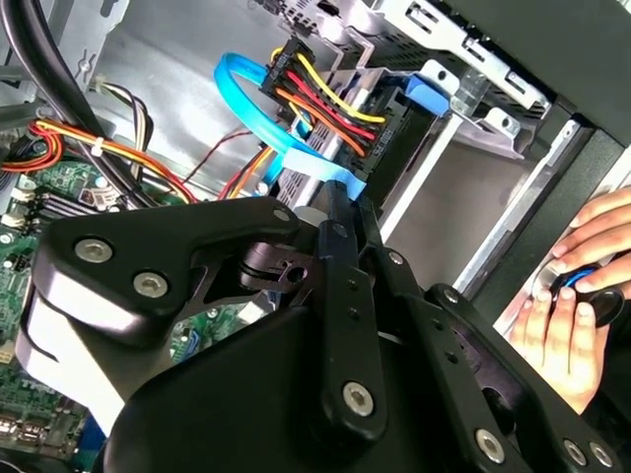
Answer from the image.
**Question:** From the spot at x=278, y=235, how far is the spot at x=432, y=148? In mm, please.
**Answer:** 93 mm

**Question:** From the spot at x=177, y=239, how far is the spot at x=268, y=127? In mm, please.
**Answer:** 80 mm

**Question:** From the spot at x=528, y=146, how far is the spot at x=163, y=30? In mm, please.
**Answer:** 242 mm

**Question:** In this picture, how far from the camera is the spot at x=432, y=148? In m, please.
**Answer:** 0.167 m

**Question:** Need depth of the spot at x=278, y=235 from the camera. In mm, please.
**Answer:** 106 mm

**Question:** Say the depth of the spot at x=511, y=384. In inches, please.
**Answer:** 3.7 in

